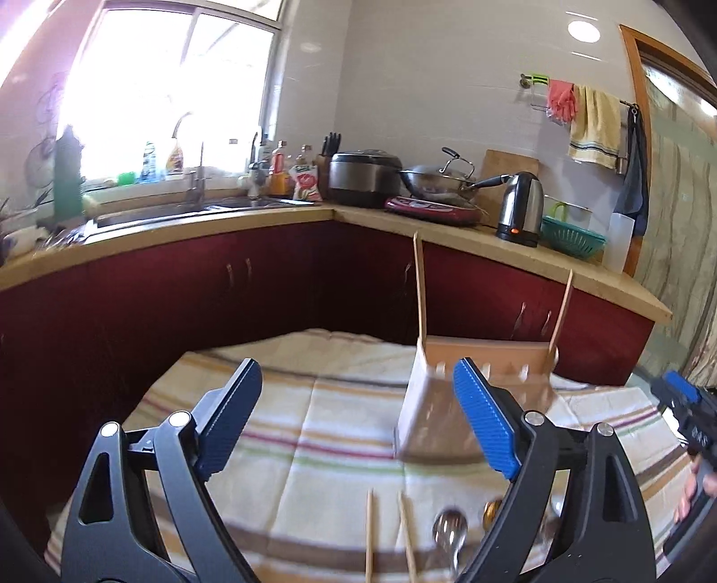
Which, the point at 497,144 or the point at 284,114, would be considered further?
the point at 284,114

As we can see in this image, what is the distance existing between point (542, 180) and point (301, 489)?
4.266 ft

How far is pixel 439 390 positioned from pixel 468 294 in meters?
0.55

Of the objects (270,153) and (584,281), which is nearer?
(584,281)

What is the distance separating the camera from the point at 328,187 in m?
1.09

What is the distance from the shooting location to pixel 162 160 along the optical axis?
2.789 ft

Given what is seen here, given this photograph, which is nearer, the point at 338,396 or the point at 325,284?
the point at 338,396

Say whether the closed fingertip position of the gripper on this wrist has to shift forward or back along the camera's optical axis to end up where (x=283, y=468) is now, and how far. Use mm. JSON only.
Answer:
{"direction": "forward", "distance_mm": 122}

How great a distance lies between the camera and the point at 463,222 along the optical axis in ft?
2.87

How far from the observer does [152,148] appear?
2.520 feet

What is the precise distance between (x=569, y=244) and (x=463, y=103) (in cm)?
83.1

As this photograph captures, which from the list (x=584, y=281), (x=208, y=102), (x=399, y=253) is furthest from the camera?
(x=208, y=102)

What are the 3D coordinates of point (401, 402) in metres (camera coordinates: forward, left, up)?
(0.378, -0.063, -0.165)

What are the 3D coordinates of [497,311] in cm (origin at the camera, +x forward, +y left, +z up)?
(67.4, -37.3, -5.9)

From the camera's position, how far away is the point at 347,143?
4.939ft

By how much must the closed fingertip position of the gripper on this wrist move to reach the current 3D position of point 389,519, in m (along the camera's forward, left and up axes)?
(0.074, -0.031, -0.198)

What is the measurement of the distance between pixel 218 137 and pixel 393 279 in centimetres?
109.2

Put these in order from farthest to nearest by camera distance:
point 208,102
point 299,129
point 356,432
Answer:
1. point 299,129
2. point 208,102
3. point 356,432

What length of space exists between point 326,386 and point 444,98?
4.532 feet

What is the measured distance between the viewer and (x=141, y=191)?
2.627 feet

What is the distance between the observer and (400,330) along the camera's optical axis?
89.1cm

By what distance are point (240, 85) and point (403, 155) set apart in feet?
3.17

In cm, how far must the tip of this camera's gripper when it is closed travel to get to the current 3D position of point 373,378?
32.9

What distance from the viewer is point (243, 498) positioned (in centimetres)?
20.6

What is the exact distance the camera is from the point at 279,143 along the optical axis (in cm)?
111.1

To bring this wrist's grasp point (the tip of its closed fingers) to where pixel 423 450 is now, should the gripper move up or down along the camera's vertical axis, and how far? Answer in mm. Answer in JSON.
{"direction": "down", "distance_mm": 146}

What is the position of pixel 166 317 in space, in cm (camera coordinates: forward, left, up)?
(55.4, 46.9, -6.9)
